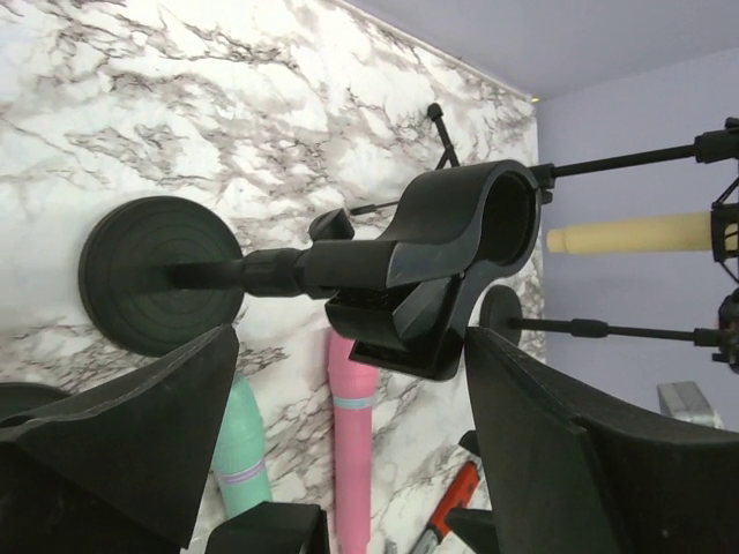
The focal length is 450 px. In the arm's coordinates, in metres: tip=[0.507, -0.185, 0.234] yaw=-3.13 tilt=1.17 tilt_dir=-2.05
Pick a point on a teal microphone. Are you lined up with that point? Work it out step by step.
Teal microphone: at (239, 468)
Spot straight below the gripper: (353, 339)
Error right in the picture ≈ 0.068 m, ignoring height (the point only appears left of the landing spot because of the viewpoint)
Error up in the picture ≈ -0.097 m
Picture right, in the arm's axes = (cos(yaw), sin(yaw)) = (cos(-3.13), sin(-3.13)) = (-1.000, -0.012)
Picture up, in the arm's axes = (-sin(yaw), cos(yaw)) = (0.012, -1.000)
Move = error right * picture right + error up * picture up = 0.068 * (-1.000, -0.012) + (-0.097) * (0.012, -1.000) = (-0.069, 0.096) m
New position = tip + move = (0.507, -0.185) + (-0.069, 0.096) = (0.438, -0.089) m
Distance to move = sqrt((-0.069)^2 + 0.096^2) = 0.118 m
Lined up (within 0.02 m)? 0.118 >= 0.02, so no
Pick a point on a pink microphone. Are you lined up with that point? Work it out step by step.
Pink microphone: at (352, 380)
Spot straight below the gripper: (353, 339)
Error right in the picture ≈ 0.175 m
Error up in the picture ≈ -0.048 m
Picture right, in the arm's axes = (cos(yaw), sin(yaw)) = (cos(-3.13), sin(-3.13)) = (-1.000, -0.012)
Picture up, in the arm's axes = (-sin(yaw), cos(yaw)) = (0.012, -1.000)
Move = error right * picture right + error up * picture up = 0.175 * (-1.000, -0.012) + (-0.048) * (0.012, -1.000) = (-0.176, 0.046) m
New position = tip + move = (0.507, -0.185) + (-0.176, 0.046) = (0.331, -0.139) m
Distance to move = sqrt((-0.176)^2 + 0.046^2) = 0.182 m
Lined up (within 0.02 m)? 0.182 >= 0.02, so no
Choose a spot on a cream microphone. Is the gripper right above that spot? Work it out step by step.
Cream microphone: at (686, 231)
Spot straight below the gripper: (353, 339)
Error right in the picture ≈ 0.357 m
Error up in the picture ≈ 0.080 m
Picture right, in the arm's axes = (cos(yaw), sin(yaw)) = (cos(-3.13), sin(-3.13)) = (-1.000, -0.012)
Picture up, in the arm's axes = (-sin(yaw), cos(yaw)) = (0.012, -1.000)
Move = error right * picture right + error up * picture up = 0.357 * (-1.000, -0.012) + 0.080 * (0.012, -1.000) = (-0.356, -0.084) m
New position = tip + move = (0.507, -0.185) + (-0.356, -0.084) = (0.151, -0.269) m
Distance to move = sqrt((-0.356)^2 + (-0.084)^2) = 0.366 m
Lined up (within 0.02 m)? 0.366 >= 0.02, so no
